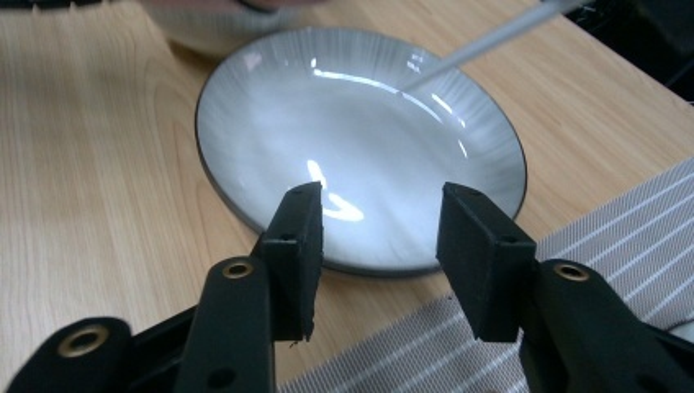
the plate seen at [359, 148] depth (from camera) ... 21.7 centimeters
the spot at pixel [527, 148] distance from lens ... 27.0 centimeters
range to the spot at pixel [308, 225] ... 8.2 centimeters
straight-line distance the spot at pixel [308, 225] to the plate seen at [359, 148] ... 14.1 centimeters
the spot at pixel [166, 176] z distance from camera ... 19.4 centimeters
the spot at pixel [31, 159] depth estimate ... 18.4 centimeters
